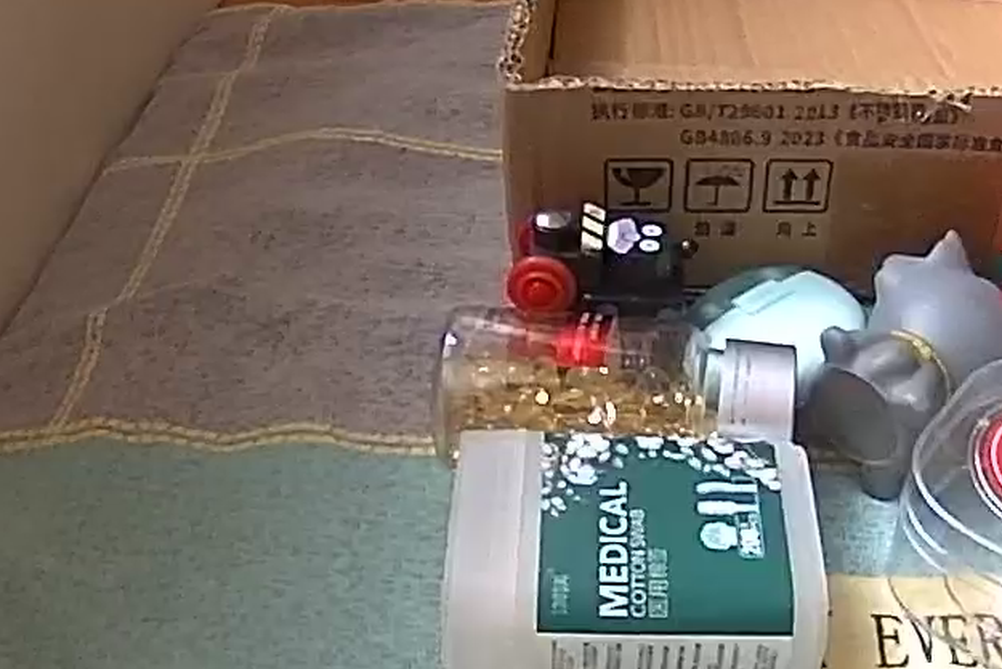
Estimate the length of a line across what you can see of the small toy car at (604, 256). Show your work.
Real span: about 5.0 cm
Endpoints: (514, 260), (690, 253)
Span in pixels = sqrt((690 - 514)^2 + (260 - 253)^2) = 176 px
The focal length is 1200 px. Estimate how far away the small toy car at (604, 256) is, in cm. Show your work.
Distance from the camera = focal length * real span / span in pixels = 1200 * 5.0 / 176 = 34.1 cm
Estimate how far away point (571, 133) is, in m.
0.341
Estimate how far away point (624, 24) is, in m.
0.506
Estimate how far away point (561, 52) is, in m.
0.481
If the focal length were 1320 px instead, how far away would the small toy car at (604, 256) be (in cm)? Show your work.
Distance from the camera = focal length * real span / span in pixels = 1320 * 5.0 / 176 = 37.5 cm
